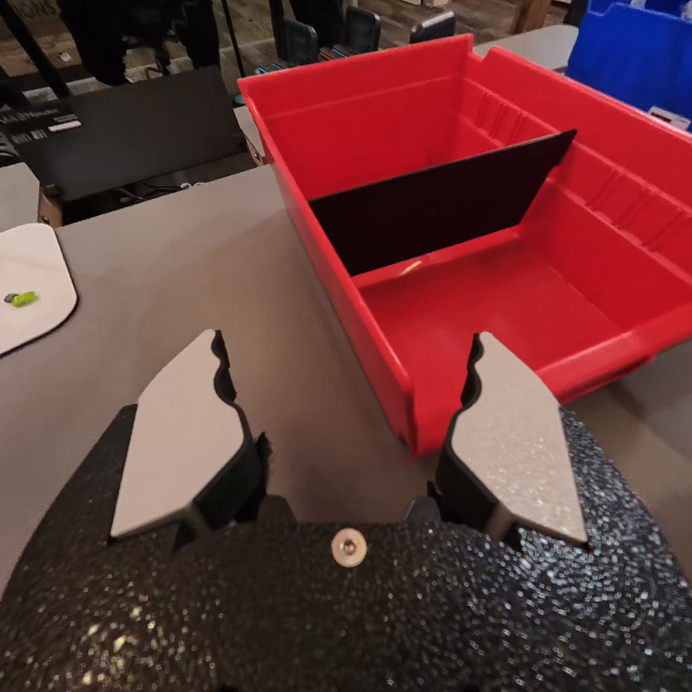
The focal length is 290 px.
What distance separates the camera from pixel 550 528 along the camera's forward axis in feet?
0.184

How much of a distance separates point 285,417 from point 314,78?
0.892 feet

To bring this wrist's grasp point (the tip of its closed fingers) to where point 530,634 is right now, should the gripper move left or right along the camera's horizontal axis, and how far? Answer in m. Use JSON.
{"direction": "right", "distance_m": 0.025}

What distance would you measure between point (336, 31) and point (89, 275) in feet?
6.349

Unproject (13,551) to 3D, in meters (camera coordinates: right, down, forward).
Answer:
(-0.183, 0.113, 0.160)

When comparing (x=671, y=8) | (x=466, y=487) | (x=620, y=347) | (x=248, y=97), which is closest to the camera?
(x=466, y=487)

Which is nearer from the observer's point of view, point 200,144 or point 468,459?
point 468,459

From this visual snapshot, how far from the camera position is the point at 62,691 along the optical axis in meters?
0.038

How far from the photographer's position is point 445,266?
253 millimetres

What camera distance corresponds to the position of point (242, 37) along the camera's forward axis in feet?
9.456

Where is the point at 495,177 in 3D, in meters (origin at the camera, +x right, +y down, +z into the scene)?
(0.106, -0.120, 0.206)

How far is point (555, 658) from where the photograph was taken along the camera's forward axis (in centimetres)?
3.9

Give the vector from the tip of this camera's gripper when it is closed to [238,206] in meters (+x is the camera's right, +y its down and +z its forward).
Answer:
(-0.117, -0.142, 0.171)

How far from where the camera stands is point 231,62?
259.5 cm

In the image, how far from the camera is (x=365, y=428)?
7.41 inches

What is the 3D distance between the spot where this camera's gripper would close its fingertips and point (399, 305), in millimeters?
101

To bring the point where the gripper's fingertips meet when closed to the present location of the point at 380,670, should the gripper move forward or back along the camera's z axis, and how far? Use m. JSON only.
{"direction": "back", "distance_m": 0.106}

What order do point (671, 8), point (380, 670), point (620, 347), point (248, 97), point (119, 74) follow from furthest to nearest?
point (119, 74) → point (671, 8) → point (248, 97) → point (620, 347) → point (380, 670)

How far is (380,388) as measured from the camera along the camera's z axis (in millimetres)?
155

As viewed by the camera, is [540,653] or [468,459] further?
[468,459]

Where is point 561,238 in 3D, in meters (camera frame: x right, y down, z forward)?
(0.172, -0.086, 0.232)

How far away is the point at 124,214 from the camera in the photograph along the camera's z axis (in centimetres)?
31.5

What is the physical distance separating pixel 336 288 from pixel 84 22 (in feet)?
7.342

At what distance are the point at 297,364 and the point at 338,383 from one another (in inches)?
1.35

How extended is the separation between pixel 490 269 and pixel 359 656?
265mm

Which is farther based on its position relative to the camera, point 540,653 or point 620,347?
point 620,347

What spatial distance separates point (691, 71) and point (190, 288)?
495mm
